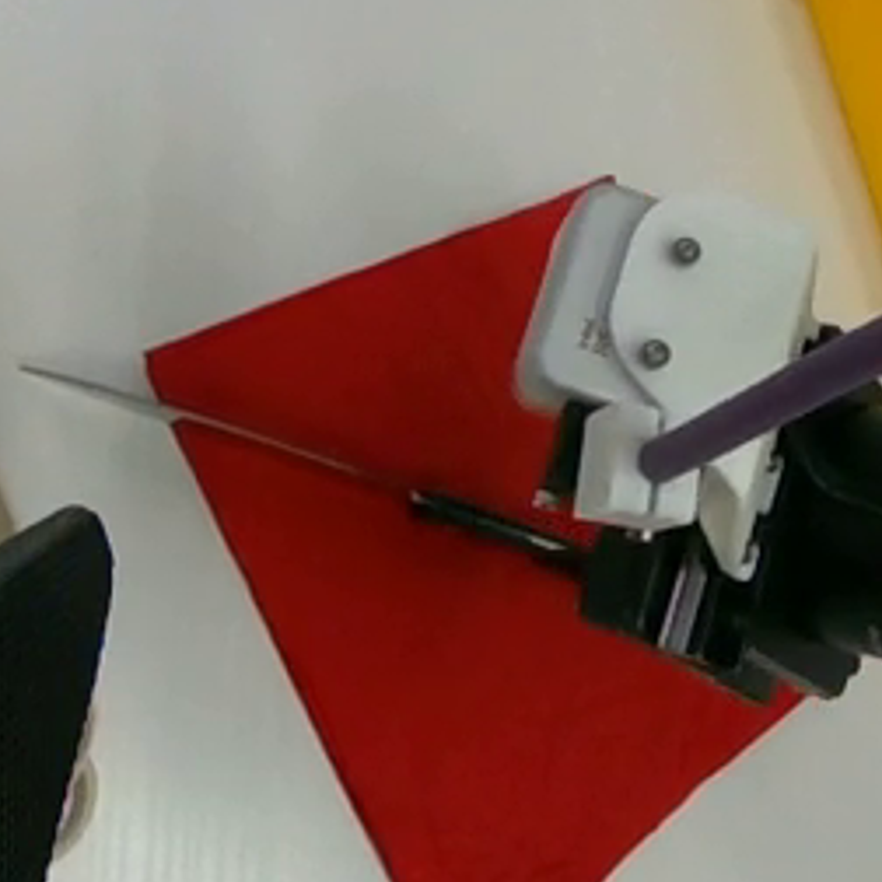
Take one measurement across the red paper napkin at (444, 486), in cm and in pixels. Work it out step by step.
Actual size: about 20.1 cm
Endpoints: (358, 274), (604, 877)
Size in pixels = sqrt((604 - 358)^2 + (877 - 274)^2) = 651 px
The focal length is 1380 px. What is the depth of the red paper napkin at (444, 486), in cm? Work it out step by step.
Depth = focal length * actual size / size in pixels = 1380 * 20.1 / 651 = 42.6 cm
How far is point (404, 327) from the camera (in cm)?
42.5
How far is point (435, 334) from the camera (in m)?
0.432
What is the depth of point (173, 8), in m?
0.400
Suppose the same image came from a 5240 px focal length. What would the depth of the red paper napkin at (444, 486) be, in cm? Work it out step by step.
Depth = focal length * actual size / size in pixels = 5240 * 20.1 / 651 = 161.8 cm
